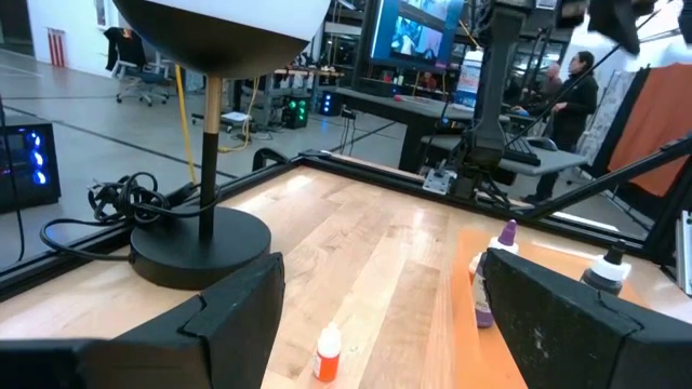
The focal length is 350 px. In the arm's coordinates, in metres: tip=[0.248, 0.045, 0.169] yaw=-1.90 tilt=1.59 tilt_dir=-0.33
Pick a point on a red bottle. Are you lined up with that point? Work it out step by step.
Red bottle: pixel (328, 351)
Spot straight below the gripper: below the image
Offset right in the image ≈ 0.003 m
Offset up in the image ≈ 0.122 m
Image right, in the arm's axes = (cos(yaw), sin(yaw)) = (cos(-1.90), sin(-1.90)) = (-0.323, -0.946)
Image up, in the arm's axes = (-sin(yaw), cos(yaw)) = (0.946, -0.323)
Move = offset right × image right + offset up × image up = 0.003 × (-0.323, -0.946) + 0.122 × (0.946, -0.323) = (0.114, -0.042) m
New position = tip + move = (0.248, 0.045) + (0.114, -0.042) = (0.362, 0.003) m
Distance to move = √(0.114² + (-0.042)²) = 0.121 m
Lined up (within 0.02 m)? 0.121 ≥ 0.02, so no
